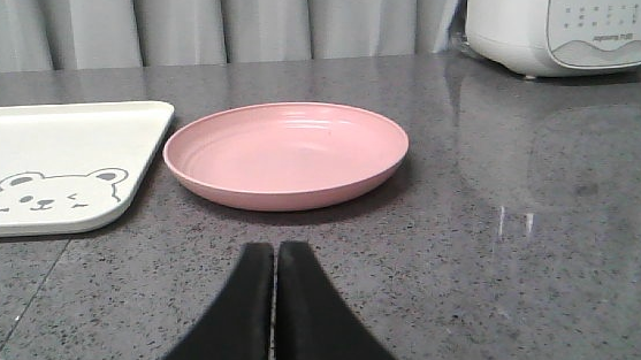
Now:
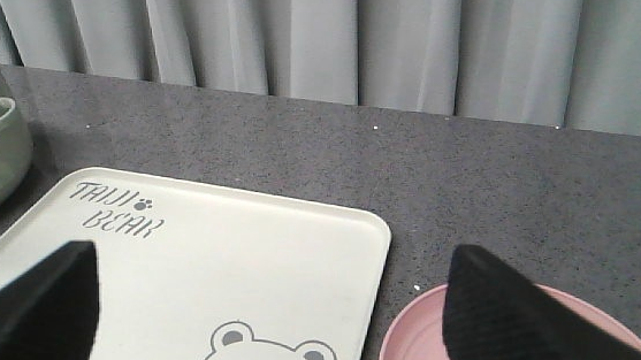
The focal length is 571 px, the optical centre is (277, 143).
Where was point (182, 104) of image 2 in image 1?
out of view
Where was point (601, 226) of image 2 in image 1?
[343, 92]
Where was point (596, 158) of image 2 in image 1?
[338, 68]
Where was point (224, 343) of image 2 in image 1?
[12, 184]
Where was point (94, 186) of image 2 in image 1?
out of view
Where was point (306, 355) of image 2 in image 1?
[98, 176]
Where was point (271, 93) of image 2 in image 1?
[56, 69]
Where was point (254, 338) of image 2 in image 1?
[45, 177]
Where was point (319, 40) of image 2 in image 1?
[96, 5]
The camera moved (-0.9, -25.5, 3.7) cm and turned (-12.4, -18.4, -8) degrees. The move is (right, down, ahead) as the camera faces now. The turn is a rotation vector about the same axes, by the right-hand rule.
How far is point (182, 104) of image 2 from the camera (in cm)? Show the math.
In image 1: out of view, so can't triangulate
Depth by eye ~ 82.8 cm
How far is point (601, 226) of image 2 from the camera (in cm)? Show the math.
In image 1: (343, 92)
Lens distortion: small
Without the rotation = (343, 92) rotated by (12.4, 18.4, 8) degrees = (569, -24)
Parallax in y = -24 - 226 = -250 px
Pixels from centre = -24 - 143 = -167 px
Depth = (focal length * move down - pixels from centre * move ahead) / parallax = (571 * (-25.5) - (-167) * 3.7) / (-250) = (-14560.5 - (-617.9)) / (-250) = -13942.6 / (-250) = 55.8 cm
